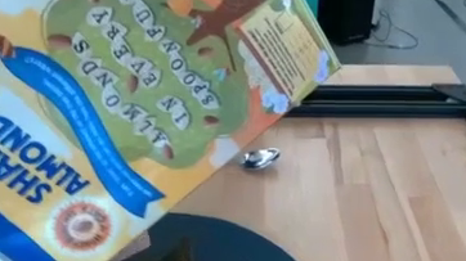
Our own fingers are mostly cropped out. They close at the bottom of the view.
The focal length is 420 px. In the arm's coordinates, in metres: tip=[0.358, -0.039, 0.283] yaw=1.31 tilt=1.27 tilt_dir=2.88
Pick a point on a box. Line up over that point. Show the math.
Box: pixel (94, 86)
Spot straight below the gripper: below the image
Offset right in the image ≈ -0.151 m
Offset up in the image ≈ 0.205 m
Image right, in the arm's axes = (cos(yaw), sin(yaw)) = (cos(1.31), sin(1.31)) = (0.258, 0.966)
Image up, in the arm's axes = (-sin(yaw), cos(yaw)) = (-0.966, 0.258)
Move = offset right · image right + offset up · image up = -0.151 · (0.258, 0.966) + 0.205 · (-0.966, 0.258) = (-0.237, -0.093) m
Goal = tip + move = (0.358, -0.039) + (-0.237, -0.093) = (0.121, -0.132) m
Distance to move = √((-0.237)² + (-0.093)²) = 0.255 m
Lined up to begin with (within 0.02 m)? 0.255 ≥ 0.02, so no
